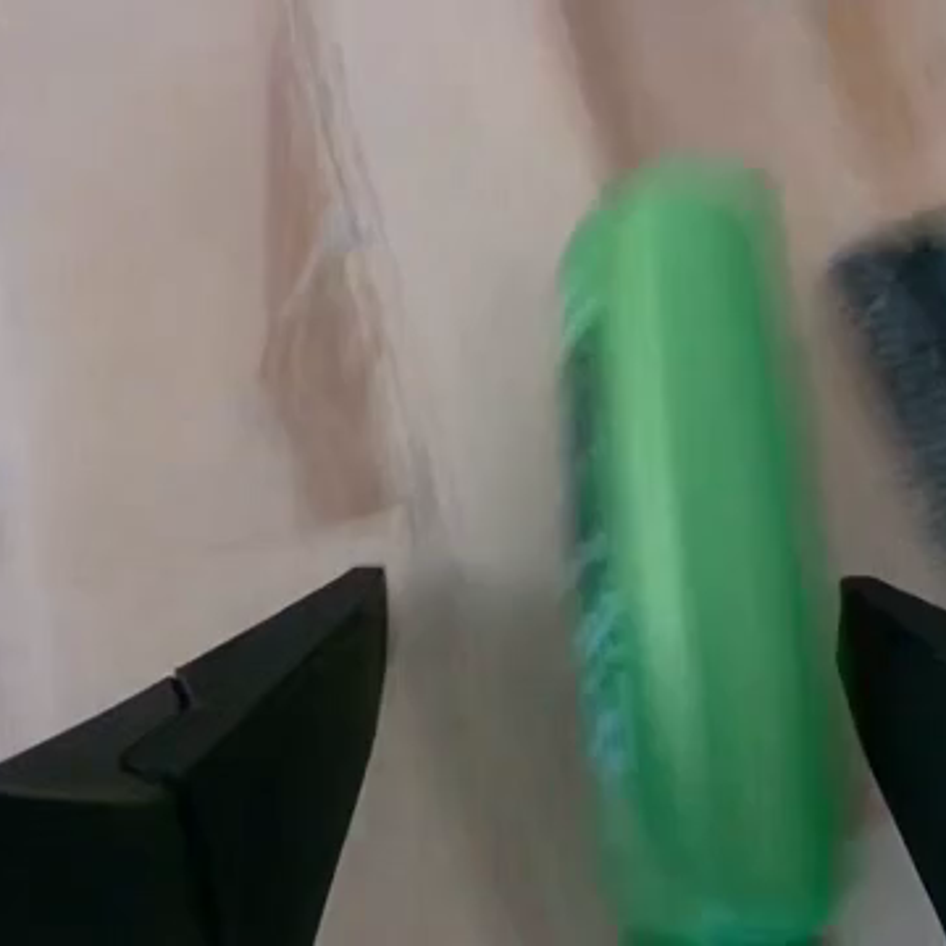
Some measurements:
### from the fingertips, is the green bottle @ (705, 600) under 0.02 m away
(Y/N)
N

